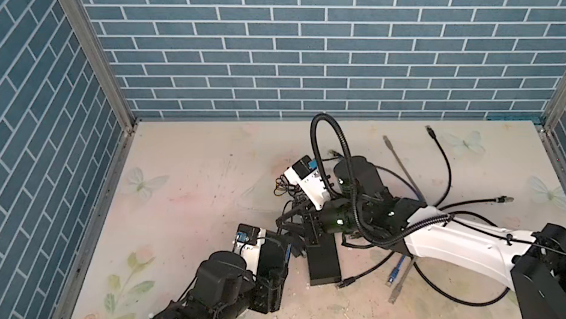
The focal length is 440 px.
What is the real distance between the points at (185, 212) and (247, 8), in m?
0.499
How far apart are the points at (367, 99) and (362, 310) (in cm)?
58.4
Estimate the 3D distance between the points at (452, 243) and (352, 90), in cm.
69.0
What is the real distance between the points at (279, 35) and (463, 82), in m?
0.500
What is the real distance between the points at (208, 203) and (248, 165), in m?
0.143
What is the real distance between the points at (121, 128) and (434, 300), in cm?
95.9
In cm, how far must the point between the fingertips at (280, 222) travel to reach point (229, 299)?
21.2
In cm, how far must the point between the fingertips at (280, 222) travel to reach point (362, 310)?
25.3
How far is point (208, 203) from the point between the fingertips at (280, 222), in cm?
30.1
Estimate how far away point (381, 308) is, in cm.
90.2
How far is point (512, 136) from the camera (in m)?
1.233
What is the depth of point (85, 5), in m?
1.006
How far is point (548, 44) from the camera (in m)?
1.088
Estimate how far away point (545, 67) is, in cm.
114.6
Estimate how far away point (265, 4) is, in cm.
100.5
